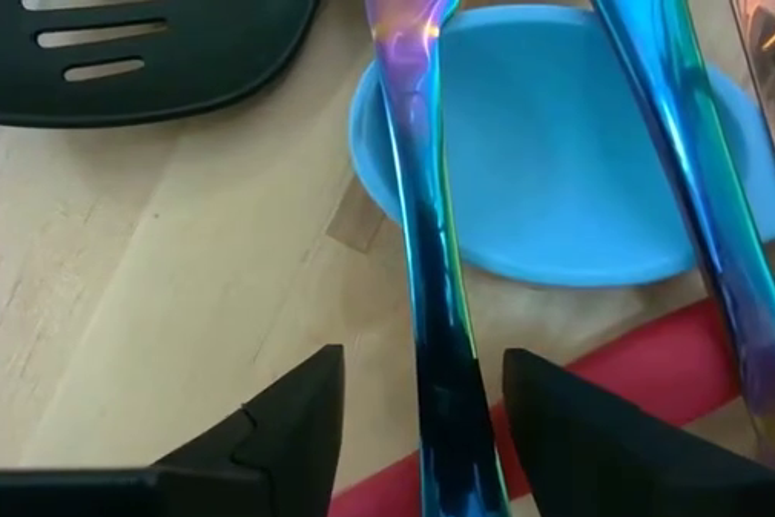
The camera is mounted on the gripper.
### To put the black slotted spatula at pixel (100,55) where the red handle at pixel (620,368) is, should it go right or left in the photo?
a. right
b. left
a. right

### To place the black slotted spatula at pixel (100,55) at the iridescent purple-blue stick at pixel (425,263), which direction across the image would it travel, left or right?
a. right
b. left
a. right

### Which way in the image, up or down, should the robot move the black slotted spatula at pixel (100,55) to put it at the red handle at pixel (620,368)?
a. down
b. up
a. down

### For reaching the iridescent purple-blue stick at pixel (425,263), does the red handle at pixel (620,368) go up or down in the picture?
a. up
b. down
a. up

